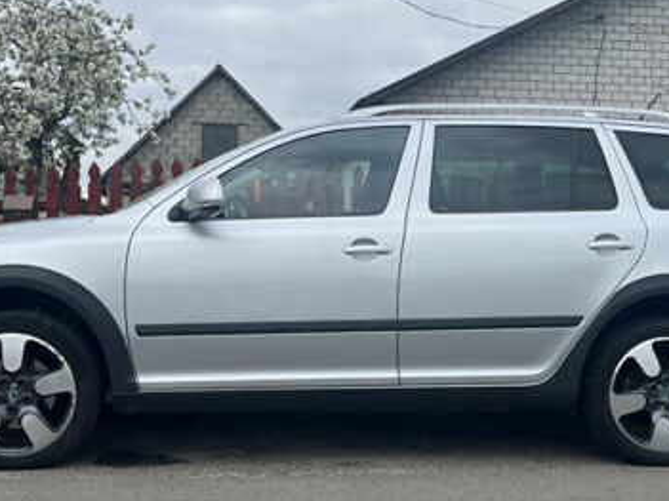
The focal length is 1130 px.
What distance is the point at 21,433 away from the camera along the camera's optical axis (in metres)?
5.19

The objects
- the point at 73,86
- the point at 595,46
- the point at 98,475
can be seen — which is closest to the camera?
the point at 98,475

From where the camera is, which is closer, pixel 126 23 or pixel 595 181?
pixel 595 181

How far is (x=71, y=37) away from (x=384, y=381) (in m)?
18.6

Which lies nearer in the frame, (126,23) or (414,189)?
(414,189)

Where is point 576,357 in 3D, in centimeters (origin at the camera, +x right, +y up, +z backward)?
(115, -51, -537)

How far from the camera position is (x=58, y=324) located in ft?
16.9

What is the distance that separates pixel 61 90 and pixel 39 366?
18.1m

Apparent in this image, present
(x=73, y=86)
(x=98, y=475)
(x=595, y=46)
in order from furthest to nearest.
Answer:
(x=73, y=86), (x=595, y=46), (x=98, y=475)

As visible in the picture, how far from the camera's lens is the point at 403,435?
20.1 feet

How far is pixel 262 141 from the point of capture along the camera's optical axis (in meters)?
5.59

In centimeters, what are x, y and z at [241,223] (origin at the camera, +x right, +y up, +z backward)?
(-43, 12, -530)

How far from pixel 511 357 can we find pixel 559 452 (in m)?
0.69

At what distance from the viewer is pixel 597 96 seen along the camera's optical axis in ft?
46.2

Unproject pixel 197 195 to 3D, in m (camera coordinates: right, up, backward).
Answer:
(-0.62, 0.25, -5.13)

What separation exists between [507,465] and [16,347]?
2357mm

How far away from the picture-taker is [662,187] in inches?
220

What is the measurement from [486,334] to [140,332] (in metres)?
1.61

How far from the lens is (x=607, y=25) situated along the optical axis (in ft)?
46.4

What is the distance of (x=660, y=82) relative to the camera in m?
14.2

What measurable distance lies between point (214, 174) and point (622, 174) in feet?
6.56

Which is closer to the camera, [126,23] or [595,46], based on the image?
[595,46]

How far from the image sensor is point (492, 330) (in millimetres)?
5322
